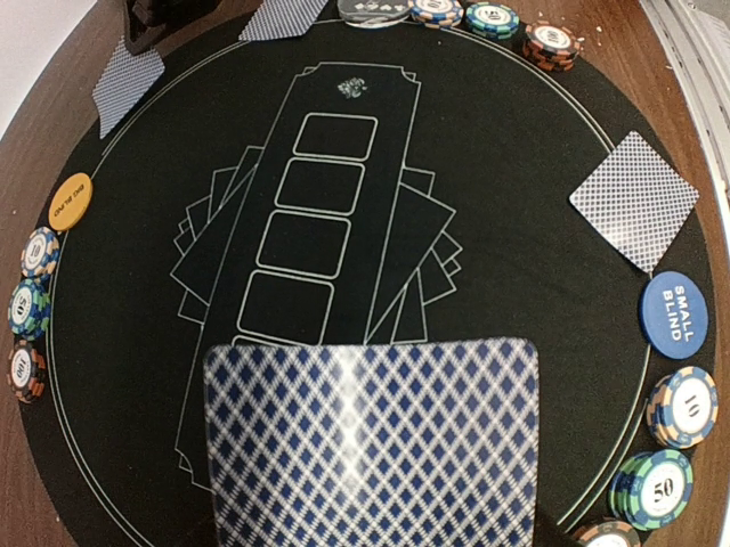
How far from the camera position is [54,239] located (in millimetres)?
213

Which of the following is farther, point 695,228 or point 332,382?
point 695,228

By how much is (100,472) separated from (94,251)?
0.470 feet

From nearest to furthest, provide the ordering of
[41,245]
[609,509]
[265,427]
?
[265,427] → [609,509] → [41,245]

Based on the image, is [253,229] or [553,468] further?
[253,229]

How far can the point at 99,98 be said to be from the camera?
0.248 m

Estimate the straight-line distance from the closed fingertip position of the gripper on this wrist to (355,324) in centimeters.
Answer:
9.6

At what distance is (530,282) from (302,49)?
227 mm

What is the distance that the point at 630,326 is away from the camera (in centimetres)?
16.8

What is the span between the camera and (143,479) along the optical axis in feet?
0.547

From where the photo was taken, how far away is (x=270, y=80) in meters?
0.238

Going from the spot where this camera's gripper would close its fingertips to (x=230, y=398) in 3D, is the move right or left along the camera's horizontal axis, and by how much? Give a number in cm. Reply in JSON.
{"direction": "left", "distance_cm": 2.5}

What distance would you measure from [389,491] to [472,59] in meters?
0.261

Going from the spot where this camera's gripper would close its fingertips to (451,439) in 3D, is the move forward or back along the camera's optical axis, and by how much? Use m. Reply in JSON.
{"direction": "back", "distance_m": 0.032}

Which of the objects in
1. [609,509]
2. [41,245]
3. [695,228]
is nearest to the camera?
[609,509]

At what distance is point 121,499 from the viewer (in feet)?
0.537

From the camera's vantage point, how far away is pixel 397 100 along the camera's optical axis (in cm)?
22.0

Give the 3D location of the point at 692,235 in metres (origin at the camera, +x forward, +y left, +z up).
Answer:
(0.177, -0.193, 0.030)

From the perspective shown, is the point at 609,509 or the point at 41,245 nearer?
the point at 609,509

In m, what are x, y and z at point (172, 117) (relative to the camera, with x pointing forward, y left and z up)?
(0.238, 0.149, 0.123)

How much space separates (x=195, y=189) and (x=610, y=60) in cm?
31.6

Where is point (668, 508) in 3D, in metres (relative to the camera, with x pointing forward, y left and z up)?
(0.126, -0.142, -0.108)

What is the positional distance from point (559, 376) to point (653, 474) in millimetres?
70

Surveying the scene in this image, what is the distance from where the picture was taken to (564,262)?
181mm

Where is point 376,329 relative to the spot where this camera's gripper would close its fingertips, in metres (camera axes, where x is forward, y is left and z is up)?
(0.087, 0.000, 0.032)

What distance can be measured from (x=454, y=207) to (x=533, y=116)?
86mm

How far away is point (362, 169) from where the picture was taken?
20.7cm
